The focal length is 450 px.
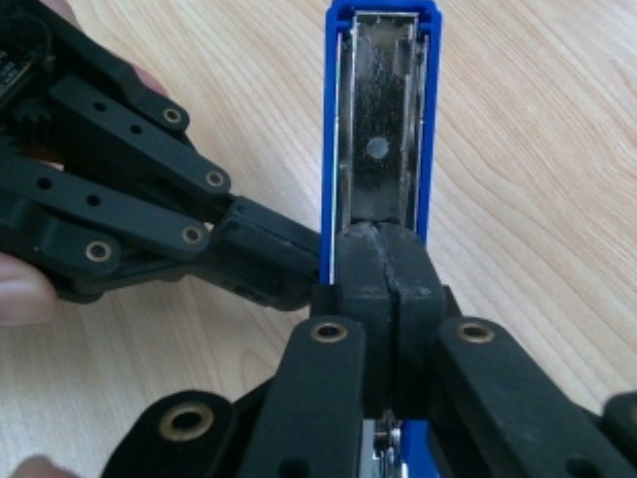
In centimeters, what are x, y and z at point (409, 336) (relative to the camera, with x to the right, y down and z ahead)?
(1.6, 1.7, 7.6)

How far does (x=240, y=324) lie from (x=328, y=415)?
0.115m

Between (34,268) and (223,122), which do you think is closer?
(34,268)

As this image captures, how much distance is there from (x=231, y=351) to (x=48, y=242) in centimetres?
7.9

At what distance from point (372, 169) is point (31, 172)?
0.244 feet

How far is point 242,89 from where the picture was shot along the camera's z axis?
21.8 centimetres

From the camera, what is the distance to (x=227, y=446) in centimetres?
5.4

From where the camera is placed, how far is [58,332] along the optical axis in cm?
16.5

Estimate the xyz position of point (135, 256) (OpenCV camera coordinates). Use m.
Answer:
(-0.045, 0.004, 0.112)

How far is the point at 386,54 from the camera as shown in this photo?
91mm

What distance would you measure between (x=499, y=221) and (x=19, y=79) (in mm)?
164

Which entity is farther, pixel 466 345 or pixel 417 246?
pixel 417 246

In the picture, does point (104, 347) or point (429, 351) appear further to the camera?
point (104, 347)

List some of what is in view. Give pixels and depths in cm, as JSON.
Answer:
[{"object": "metal staple channel", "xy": [378, 147], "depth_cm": 9.5}]

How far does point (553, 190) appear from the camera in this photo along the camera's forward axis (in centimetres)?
18.6

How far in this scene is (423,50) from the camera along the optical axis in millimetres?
90

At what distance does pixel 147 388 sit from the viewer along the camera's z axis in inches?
6.10

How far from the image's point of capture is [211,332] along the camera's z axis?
16.3cm
